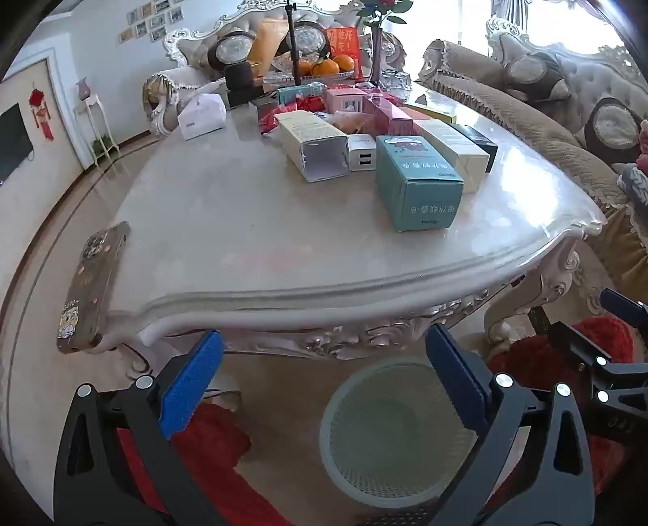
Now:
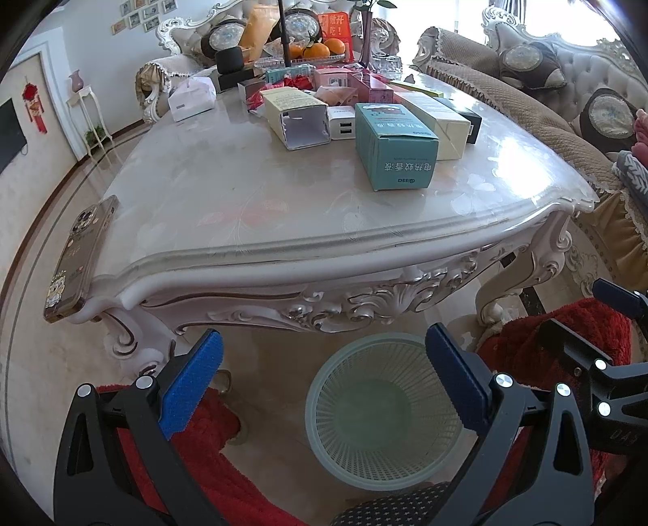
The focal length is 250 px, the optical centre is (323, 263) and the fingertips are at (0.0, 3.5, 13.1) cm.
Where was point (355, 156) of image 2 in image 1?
[375, 190]
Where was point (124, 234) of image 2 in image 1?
[139, 268]
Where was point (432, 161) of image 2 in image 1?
[456, 203]
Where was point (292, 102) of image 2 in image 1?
[311, 132]
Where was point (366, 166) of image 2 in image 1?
[389, 204]
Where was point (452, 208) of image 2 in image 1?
[471, 248]
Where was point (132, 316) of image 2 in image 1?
[150, 348]
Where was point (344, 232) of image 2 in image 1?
[369, 278]
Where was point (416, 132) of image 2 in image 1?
[442, 174]
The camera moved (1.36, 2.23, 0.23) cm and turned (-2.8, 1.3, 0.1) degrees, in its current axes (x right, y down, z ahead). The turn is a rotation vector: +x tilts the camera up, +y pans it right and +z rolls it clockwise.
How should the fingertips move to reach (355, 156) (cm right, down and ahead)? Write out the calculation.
Same point in image 1: (375, 190)
Lens distortion: too large to triangulate
Depth: about 22.2 cm
Right of the camera: about 3.1 cm
Down from the camera: about -10.3 cm
From the fingertips = (right, down, depth) - fingertips = (3.1, -10.3, 22.2) - (0.0, 3.5, 13.1) = (3.1, -13.8, 9.1) cm
Between the fingers? no
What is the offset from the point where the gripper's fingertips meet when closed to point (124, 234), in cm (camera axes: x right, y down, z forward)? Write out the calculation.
Same point in image 1: (139, 268)
Lens distortion: too large to triangulate
Depth: about 17.9 cm
Right of the camera: about -18.9 cm
Down from the camera: about -2.8 cm
From the fingertips = (right, down, depth) - fingertips = (-18.9, -2.8, 17.9) - (0.0, 3.5, 13.1) = (-18.9, -6.3, 4.8) cm
Between the fingers? no
